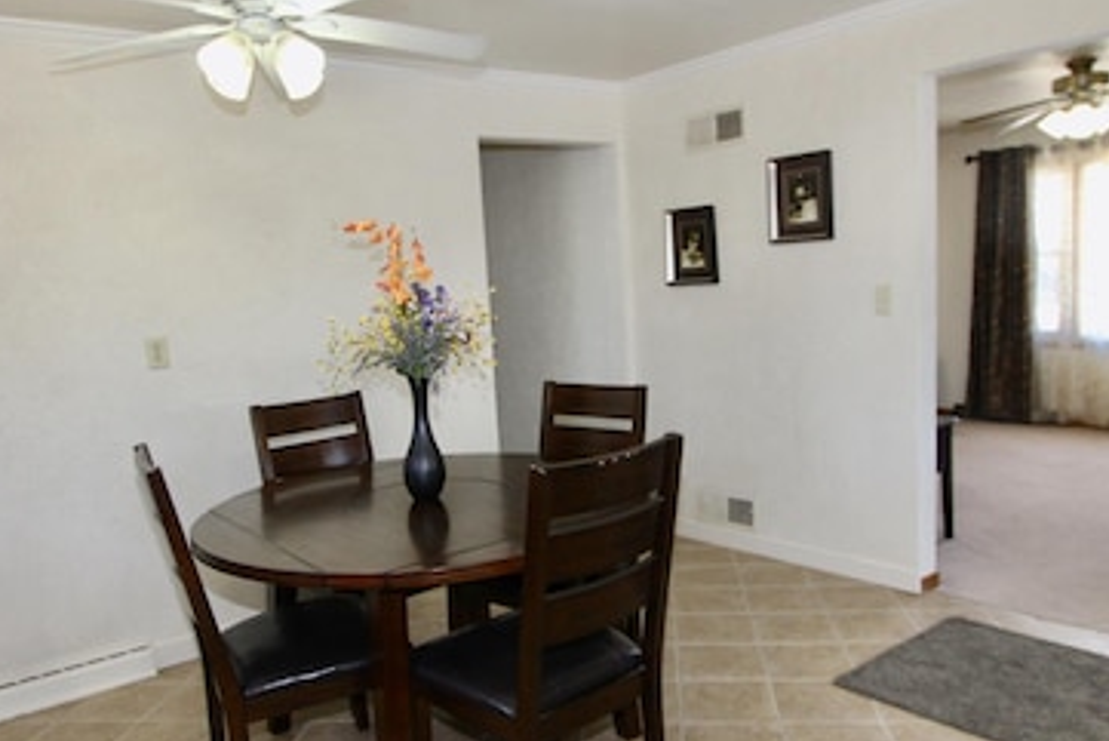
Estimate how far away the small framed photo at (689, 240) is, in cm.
456.2
